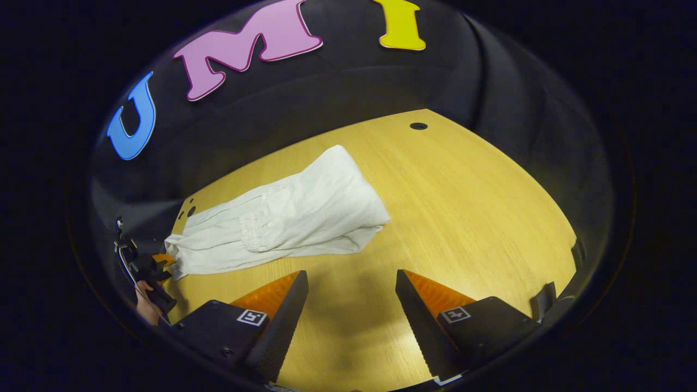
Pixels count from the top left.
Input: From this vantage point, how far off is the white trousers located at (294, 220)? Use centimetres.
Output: It's 26.9 cm away.
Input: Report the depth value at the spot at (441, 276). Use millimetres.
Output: It's roughly 200 mm from the lens.
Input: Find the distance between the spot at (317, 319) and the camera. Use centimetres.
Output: Roughly 19.4 cm from the viewpoint.
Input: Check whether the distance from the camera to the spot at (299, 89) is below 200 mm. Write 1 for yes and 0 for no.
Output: 0
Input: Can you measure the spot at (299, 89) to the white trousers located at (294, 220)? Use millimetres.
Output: My estimate is 391 mm.
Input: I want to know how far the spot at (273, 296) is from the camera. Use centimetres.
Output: Estimated at 9.5 cm.
